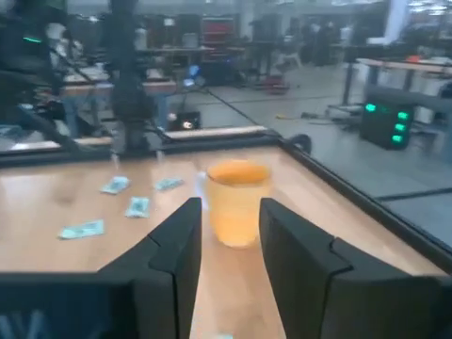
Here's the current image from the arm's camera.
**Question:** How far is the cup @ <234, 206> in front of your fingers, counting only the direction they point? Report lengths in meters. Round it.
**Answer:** Around 0.25 meters forward.

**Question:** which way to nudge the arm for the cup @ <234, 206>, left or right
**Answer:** Right.

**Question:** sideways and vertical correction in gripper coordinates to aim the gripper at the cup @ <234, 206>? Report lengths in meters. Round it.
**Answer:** The gripper should go 0.03 meters right and 0.12 meters down.

